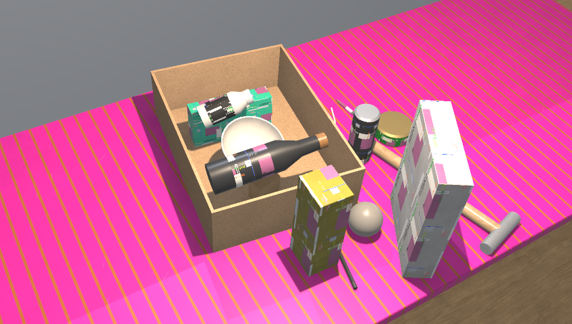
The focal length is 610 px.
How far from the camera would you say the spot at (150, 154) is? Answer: 1.27 meters
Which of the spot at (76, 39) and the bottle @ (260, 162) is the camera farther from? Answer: The spot at (76, 39)
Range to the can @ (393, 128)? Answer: 1.33 meters
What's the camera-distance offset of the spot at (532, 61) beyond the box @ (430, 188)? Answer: 0.62 meters
